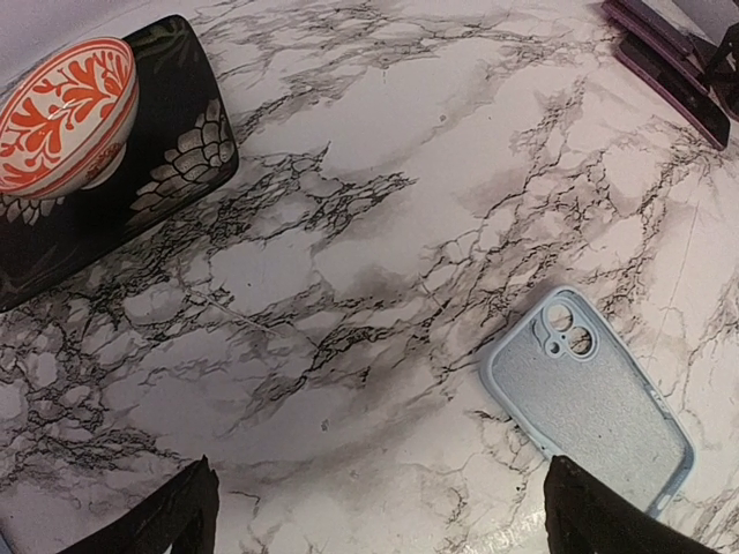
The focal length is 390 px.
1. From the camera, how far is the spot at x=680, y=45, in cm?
Approximately 29.1 centimeters.
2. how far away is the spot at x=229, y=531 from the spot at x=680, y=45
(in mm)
roughly 592 millimeters
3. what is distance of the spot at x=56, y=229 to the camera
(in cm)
It's roughly 19.2 centimeters from the lens.
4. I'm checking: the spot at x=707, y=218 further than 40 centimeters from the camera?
no
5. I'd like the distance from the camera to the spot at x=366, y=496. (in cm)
Around 17.1 centimeters.
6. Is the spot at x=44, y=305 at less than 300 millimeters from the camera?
yes
